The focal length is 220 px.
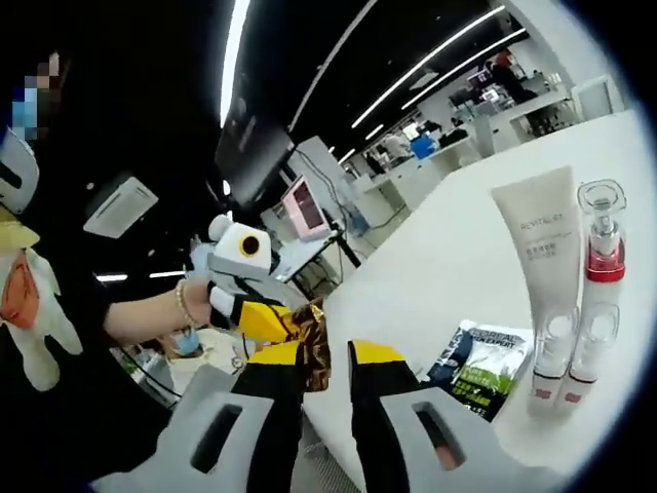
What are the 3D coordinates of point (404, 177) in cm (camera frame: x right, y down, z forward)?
(107.4, -95.4, 270.7)

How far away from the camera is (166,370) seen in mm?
540

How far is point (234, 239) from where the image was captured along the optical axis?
0.246 m

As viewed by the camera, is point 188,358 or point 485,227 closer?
point 485,227

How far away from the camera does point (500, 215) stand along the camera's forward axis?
1.251 ft

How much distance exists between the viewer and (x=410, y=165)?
8.582ft

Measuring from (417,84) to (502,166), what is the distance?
484.2cm

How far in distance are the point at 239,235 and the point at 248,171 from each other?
68.8 cm

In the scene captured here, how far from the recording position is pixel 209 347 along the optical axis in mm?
678

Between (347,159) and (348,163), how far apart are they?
4.73 inches

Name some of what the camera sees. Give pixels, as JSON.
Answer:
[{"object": "red-collared pump bottle", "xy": [601, 257]}, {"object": "white tube", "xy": [539, 231]}]

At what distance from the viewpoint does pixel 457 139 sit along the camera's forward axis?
1929 millimetres

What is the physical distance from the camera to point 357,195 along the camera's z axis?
12.262 feet

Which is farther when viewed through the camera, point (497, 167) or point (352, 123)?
point (352, 123)

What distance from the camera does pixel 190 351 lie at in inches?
22.60

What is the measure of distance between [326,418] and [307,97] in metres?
3.848

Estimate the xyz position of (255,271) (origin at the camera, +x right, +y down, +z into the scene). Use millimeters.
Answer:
(-88, 30, 262)
